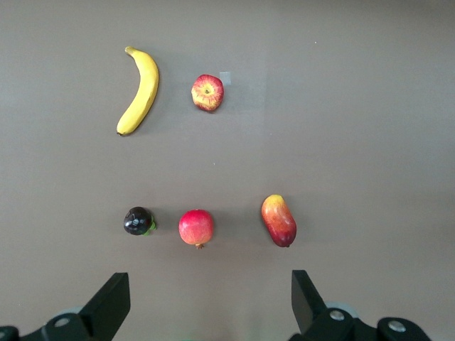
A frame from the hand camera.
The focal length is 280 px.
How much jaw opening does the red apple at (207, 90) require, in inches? Approx. 2.6 in
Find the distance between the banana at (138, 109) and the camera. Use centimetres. Approx. 59.1 cm
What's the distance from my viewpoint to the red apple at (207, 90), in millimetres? Approx. 564 mm
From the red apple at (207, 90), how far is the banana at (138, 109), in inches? Approx. 6.2 in
